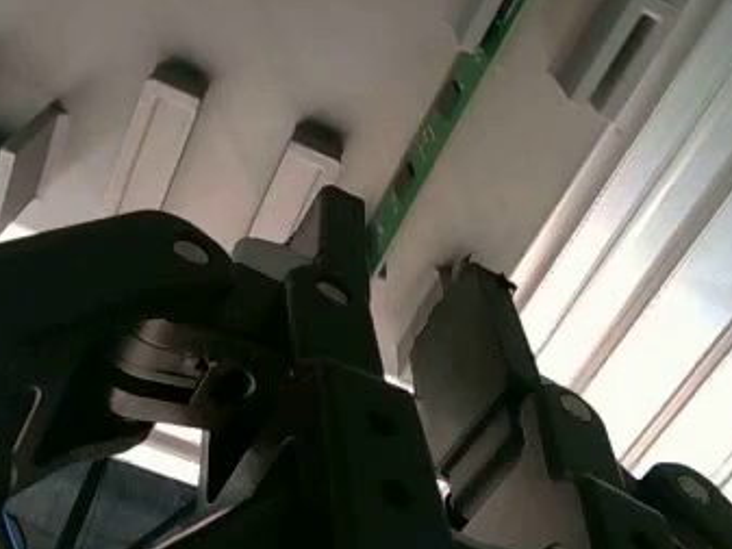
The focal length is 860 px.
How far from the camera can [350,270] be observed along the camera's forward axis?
0.130m

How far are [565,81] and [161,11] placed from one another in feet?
0.406

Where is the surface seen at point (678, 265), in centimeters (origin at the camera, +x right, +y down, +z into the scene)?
(11.1, -0.3, 30.9)

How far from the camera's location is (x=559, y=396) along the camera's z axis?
0.126m

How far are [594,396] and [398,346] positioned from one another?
83mm

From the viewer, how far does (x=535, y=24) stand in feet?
0.862

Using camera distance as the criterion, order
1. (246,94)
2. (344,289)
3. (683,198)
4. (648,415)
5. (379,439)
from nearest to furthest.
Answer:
1. (379,439)
2. (344,289)
3. (246,94)
4. (683,198)
5. (648,415)

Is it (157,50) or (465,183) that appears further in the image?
(465,183)

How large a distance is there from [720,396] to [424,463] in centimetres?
28.1

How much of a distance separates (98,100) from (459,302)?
0.170 metres

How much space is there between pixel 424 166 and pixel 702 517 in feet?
0.563

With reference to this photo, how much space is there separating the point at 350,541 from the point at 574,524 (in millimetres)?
34

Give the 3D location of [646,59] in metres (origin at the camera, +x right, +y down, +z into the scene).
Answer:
(0.079, -0.060, 0.246)

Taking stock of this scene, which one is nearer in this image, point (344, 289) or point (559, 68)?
point (344, 289)

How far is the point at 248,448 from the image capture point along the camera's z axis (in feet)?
0.346

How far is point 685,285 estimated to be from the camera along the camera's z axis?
312mm

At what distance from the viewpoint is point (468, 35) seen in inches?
9.62

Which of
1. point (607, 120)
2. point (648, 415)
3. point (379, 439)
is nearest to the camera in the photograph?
point (379, 439)

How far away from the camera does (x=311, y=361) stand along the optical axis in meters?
0.101

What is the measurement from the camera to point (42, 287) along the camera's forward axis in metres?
0.093

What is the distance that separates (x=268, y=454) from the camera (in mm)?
99

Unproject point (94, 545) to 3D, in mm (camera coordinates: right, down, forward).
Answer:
(-483, 483, 1493)

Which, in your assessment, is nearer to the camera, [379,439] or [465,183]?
[379,439]
